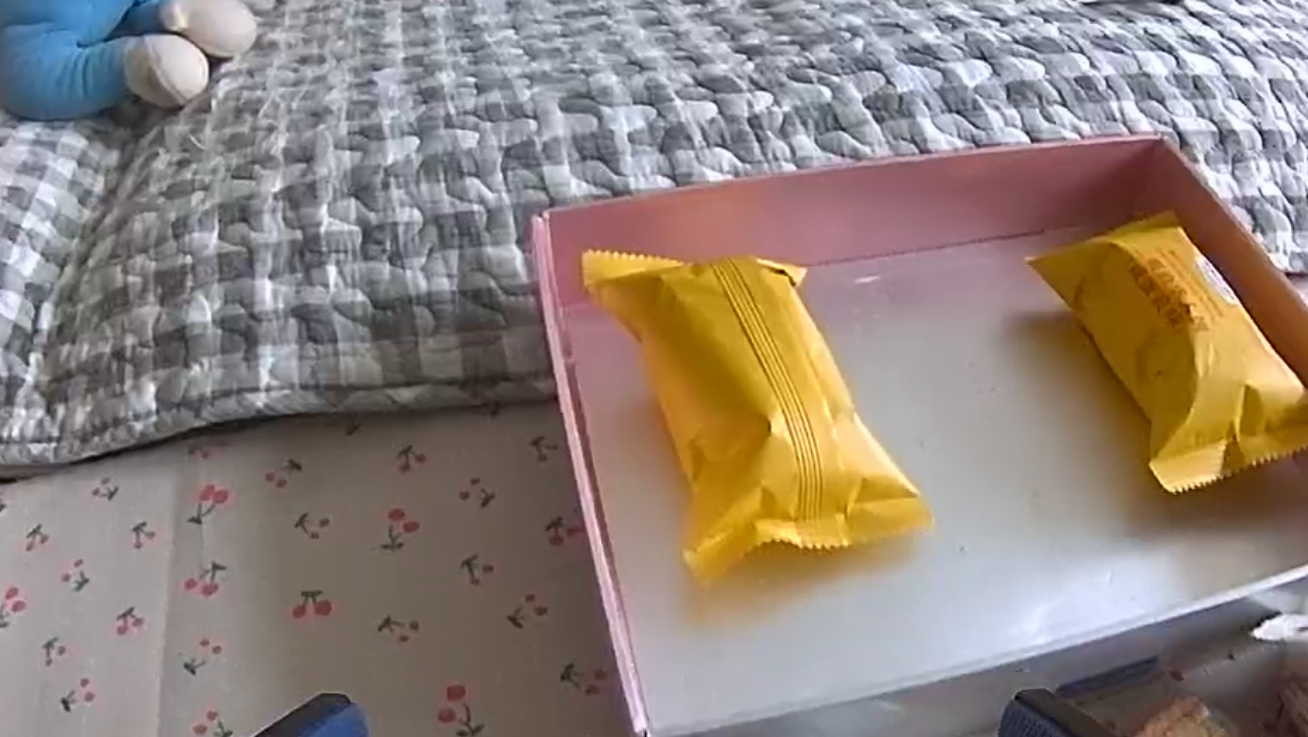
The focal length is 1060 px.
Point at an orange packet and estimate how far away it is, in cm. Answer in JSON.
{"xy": [782, 460], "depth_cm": 29.4}
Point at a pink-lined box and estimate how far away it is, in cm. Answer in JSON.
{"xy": [1055, 568], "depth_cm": 30.5}
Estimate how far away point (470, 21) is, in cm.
54.5
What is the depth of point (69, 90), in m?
0.514
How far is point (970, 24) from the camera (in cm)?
46.1
